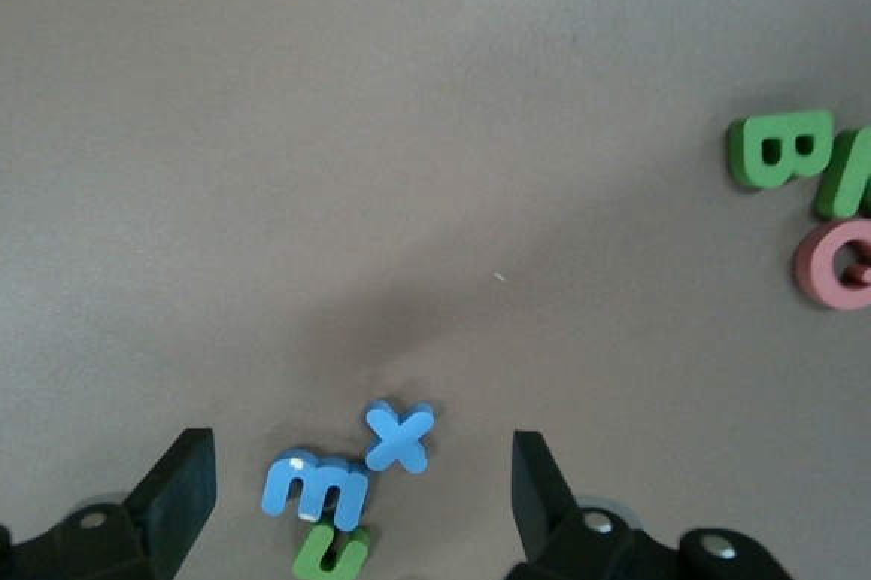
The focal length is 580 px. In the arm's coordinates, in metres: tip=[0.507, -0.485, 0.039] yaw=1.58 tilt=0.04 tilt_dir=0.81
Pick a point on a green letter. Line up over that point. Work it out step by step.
Green letter: pixel (773, 148)
Where the gripper would land: (366, 410)
Error right in the picture ≈ 0.144 m
Error up in the picture ≈ 0.091 m
Picture right, in the arm's axes = (cos(yaw), sin(yaw)) = (cos(1.58), sin(1.58)) = (-0.009, 1.000)
Picture up, in the arm's axes = (-sin(yaw), cos(yaw)) = (-1.000, -0.009)
Move = error right × picture right + error up × picture up = 0.144 × (-0.009, 1.000) + 0.091 × (-1.000, -0.009) = (-0.092, 0.143) m
New position = tip + move = (0.507, -0.485) + (-0.092, 0.143) = (0.415, -0.342) m
Length of the move = √((-0.092)² + 0.143²) = 0.170 m
Lined up already (within 0.02 m)? 0.170 ≥ 0.02, so no
